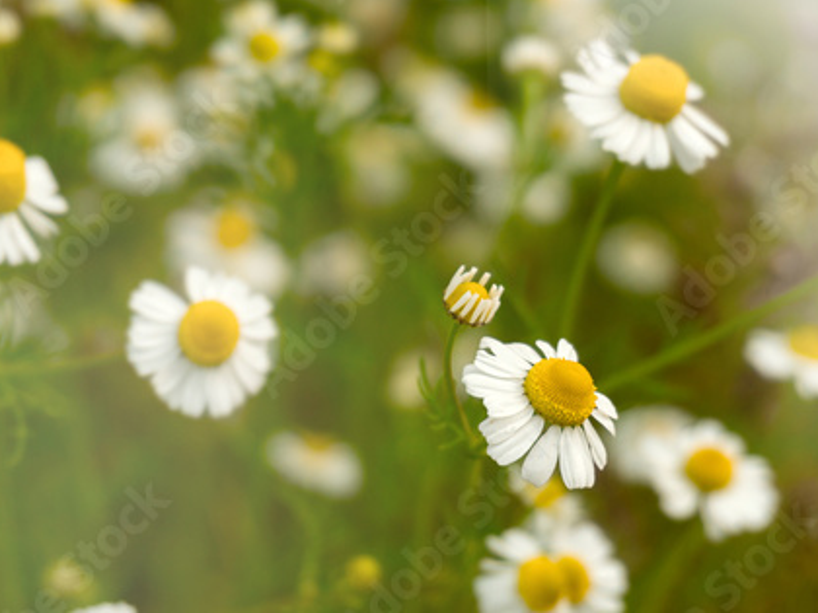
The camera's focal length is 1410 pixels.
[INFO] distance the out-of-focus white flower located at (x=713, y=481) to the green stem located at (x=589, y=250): 51 millimeters
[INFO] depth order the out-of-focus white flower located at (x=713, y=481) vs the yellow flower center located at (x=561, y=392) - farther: The out-of-focus white flower
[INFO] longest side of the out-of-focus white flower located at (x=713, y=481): 23 millimeters
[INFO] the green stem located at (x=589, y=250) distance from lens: 206 millimeters
